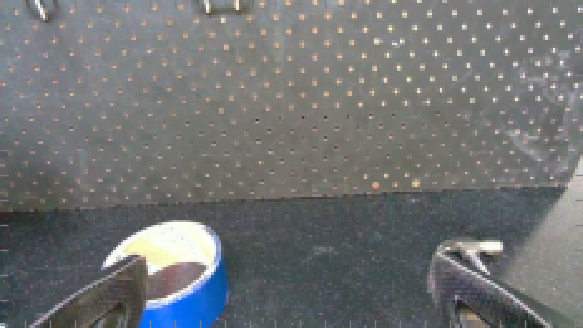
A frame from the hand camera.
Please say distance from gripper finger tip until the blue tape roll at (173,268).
23.1 cm.
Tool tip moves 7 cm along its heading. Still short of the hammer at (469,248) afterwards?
Yes.
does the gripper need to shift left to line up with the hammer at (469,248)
No.
